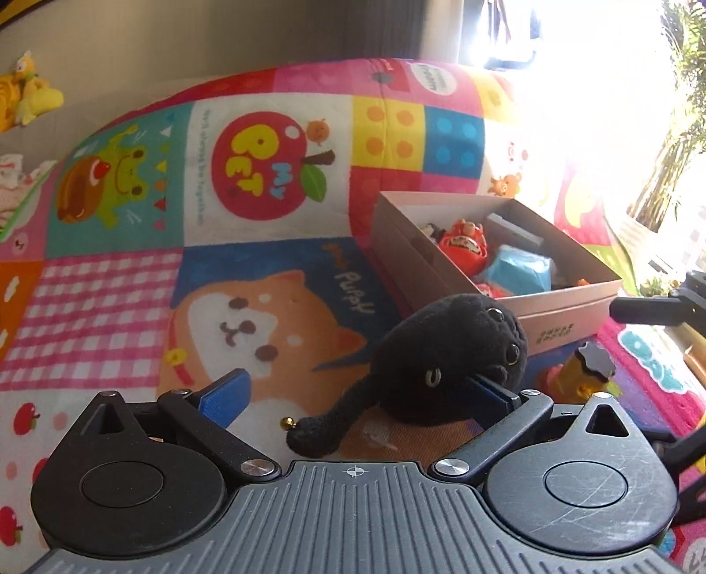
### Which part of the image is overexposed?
The upper right area.

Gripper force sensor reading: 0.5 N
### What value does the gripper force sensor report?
The gripper force sensor reports 0.5 N.

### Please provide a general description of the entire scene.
A two-fingered gripper faces a colourful patchwork fabric printed with cartoon animals and fruit. A black plush toy lies in front of an open pink box that holds several small items, and a small yellow toy with a dark top rests nearby. Bright light enters from the right, where a leafy plant is visible.

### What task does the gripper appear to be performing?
The gripper appears to be reaching for the black plush toy, possibly in order to pick it up.

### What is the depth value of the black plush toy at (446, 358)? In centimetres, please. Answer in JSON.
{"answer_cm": 13.6}

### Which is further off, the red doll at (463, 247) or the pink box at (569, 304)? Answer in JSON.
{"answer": "red doll"}

